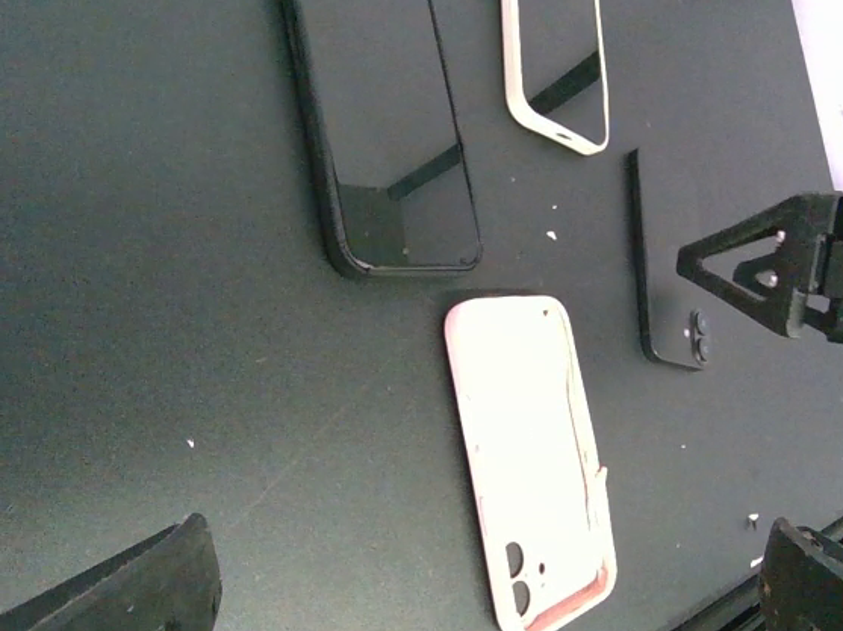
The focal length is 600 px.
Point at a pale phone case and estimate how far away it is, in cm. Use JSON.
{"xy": [525, 422], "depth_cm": 28.4}
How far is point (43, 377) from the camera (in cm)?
16.6
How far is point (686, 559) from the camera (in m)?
0.355
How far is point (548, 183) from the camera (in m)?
0.328
